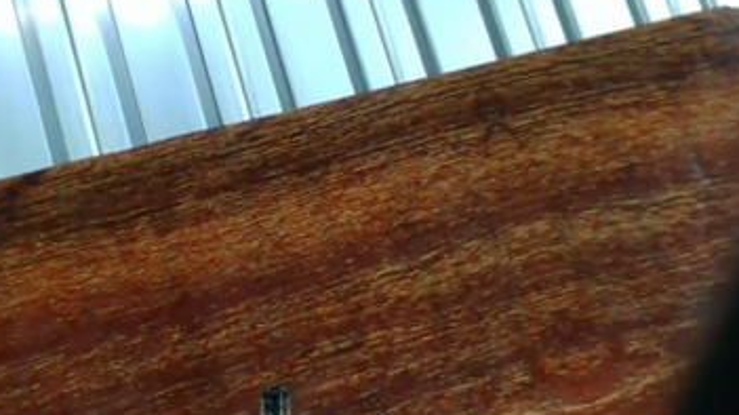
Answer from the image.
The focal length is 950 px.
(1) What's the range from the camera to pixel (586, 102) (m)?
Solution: 0.523 metres
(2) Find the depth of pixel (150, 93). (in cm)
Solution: 48.7 centimetres
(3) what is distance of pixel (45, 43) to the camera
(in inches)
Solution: 19.1 inches
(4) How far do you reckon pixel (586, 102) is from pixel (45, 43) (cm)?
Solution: 28.8 centimetres
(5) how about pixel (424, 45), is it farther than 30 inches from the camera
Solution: no
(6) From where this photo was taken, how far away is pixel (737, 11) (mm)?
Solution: 551 millimetres
